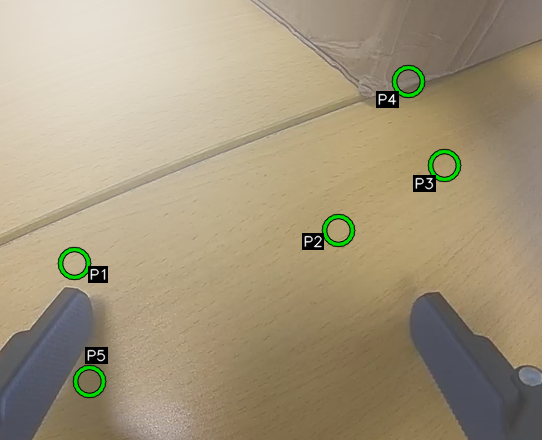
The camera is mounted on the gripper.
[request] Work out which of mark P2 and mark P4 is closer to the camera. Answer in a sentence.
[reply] From the camera's viewpoint, the closer of mark P2 and mark P4 is mark P2.
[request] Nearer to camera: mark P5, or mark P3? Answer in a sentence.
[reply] Looking at mark P5 and mark P3, the camera sits closer to mark P5.
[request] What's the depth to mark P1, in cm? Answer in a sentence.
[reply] From where the picture was taken, mark P1 is about 12.1 cm away.
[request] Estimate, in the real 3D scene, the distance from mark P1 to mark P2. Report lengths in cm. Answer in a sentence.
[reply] The distance from mark P1 to mark P2 is 9.4 cm.
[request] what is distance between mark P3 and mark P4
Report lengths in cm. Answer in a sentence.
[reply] The straight-line distance between mark P3 and mark P4 is 4.5 cm.
